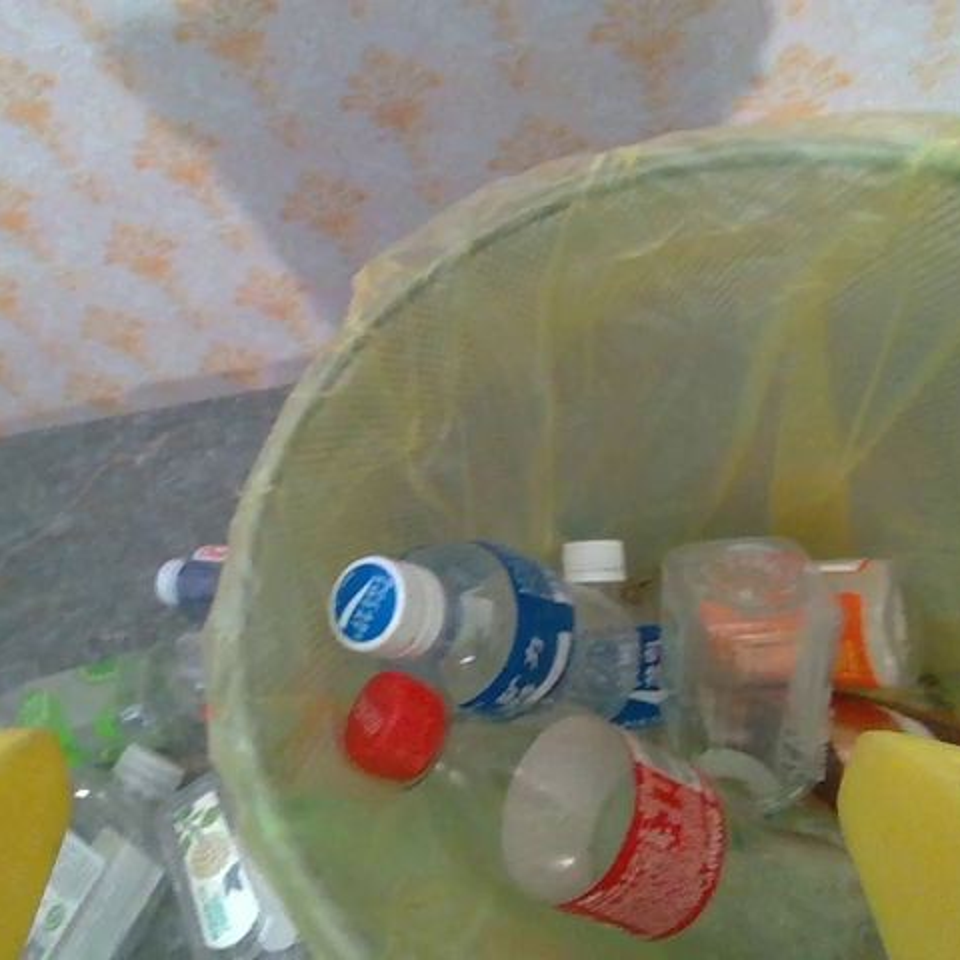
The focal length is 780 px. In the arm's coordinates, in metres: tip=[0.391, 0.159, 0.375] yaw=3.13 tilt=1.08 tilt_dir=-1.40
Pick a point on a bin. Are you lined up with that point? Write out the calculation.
Bin: at (807, 331)
Where the gripper would land, going straight down: (656, 913)
Error right in the picture ≈ 0.087 m
Error up in the picture ≈ 0.177 m
Picture right, in the arm's axes = (cos(yaw), sin(yaw)) = (cos(3.13), sin(3.13)) = (-1.000, 0.012)
Picture up, in the arm's axes = (-sin(yaw), cos(yaw)) = (-0.012, -1.000)
Move = error right * picture right + error up * picture up = 0.087 * (-1.000, 0.012) + 0.177 * (-0.012, -1.000) = (-0.089, -0.176) m
Target = tip + move = (0.391, 0.159) + (-0.089, -0.176) = (0.302, -0.017) m
Distance to move = sqrt((-0.089)^2 + (-0.176)^2) = 0.197 m
Lined up (within 0.02 m)? 0.197 >= 0.02, so no
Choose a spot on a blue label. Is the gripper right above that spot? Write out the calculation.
Blue label: at (531, 675)
Where the gripper would land, going straight down: (656, 913)
Error right in the picture ≈ -0.030 m
Error up in the picture ≈ 0.073 m
Picture right, in the arm's axes = (cos(yaw), sin(yaw)) = (cos(3.13), sin(3.13)) = (-1.000, 0.012)
Picture up, in the arm's axes = (-sin(yaw), cos(yaw)) = (-0.012, -1.000)
Move = error right * picture right + error up * picture up = -0.030 * (-1.000, 0.012) + 0.073 * (-0.012, -1.000) = (0.029, -0.073) m
Target = tip + move = (0.391, 0.159) + (0.029, -0.073) = (0.420, 0.086) m
Distance to move = sqrt(0.029^2 + (-0.073)^2) = 0.079 m
Lined up (within 0.02 m)? 0.079 >= 0.02, so no
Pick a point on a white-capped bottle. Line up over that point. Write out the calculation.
White-capped bottle: at (509, 639)
Where the gripper would land, going straight down: (656, 913)
Error right in the picture ≈ -0.031 m
Error up in the picture ≈ 0.078 m
Picture right, in the arm's axes = (cos(yaw), sin(yaw)) = (cos(3.13), sin(3.13)) = (-1.000, 0.012)
Picture up, in the arm's axes = (-sin(yaw), cos(yaw)) = (-0.012, -1.000)
Move = error right * picture right + error up * picture up = -0.031 * (-1.000, 0.012) + 0.078 * (-0.012, -1.000) = (0.030, -0.078) m
Target = tip + move = (0.391, 0.159) + (0.030, -0.078) = (0.421, 0.081) m
Distance to move = sqrt(0.030^2 + (-0.078)^2) = 0.084 m
Lined up before moving (within 0.02 m)? 0.084 >= 0.02, so no
